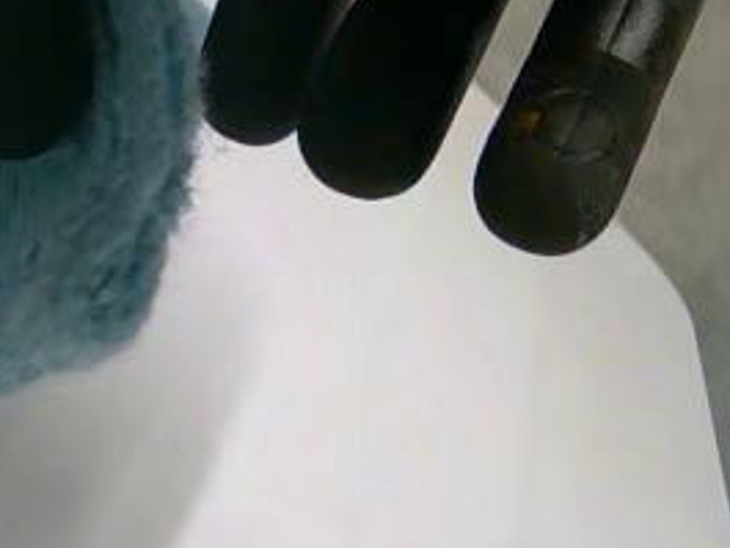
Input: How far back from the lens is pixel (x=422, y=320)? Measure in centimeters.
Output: Looks like 39.4 cm.
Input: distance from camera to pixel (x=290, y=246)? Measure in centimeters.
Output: Depth: 35.5 cm.
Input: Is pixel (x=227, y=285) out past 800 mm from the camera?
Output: No.
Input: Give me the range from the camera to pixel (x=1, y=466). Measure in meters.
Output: Roughly 0.210 m from the viewpoint.
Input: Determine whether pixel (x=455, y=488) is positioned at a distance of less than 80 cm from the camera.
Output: Yes.
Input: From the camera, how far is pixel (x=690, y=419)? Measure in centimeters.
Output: Pixel (x=690, y=419) sits about 56.2 cm away.
